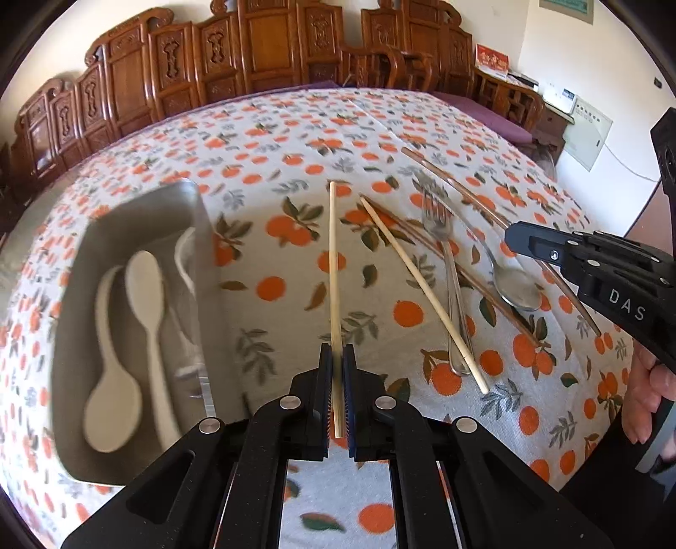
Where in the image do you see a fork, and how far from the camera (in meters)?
(450, 270), 0.194 meters

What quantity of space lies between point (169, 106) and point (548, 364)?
146.0cm

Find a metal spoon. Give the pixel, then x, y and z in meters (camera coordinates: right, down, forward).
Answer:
[517,291], at (0.144, 0.003, 0.173)

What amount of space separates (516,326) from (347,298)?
135 mm

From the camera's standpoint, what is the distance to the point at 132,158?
0.332 meters

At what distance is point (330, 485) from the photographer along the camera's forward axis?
109 mm

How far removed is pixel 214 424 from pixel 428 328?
0.463 ft

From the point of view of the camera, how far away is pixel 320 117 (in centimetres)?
37.7

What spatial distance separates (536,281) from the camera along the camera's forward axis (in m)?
0.192

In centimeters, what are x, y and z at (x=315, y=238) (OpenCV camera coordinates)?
(-1.8, -3.9, 20.7)

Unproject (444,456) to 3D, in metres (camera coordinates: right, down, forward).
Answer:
(0.032, 0.051, 0.061)

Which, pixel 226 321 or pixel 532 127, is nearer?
pixel 226 321

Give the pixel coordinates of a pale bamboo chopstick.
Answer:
[333,262]

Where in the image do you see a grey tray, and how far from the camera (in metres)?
(198, 210), 0.152 metres

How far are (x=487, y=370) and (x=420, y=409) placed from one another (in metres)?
0.056

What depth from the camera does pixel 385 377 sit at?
0.478 ft

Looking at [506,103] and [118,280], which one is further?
[506,103]

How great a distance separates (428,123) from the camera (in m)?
0.392

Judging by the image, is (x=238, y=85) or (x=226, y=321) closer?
(x=226, y=321)

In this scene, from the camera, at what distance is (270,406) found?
7.4 centimetres

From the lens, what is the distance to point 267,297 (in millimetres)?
175
